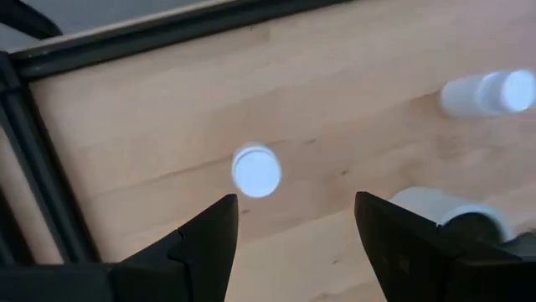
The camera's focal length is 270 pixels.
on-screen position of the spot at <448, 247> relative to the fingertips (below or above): below
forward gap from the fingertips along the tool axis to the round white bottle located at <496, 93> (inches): 6
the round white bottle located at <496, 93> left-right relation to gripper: right
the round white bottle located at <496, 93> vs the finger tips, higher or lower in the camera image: higher
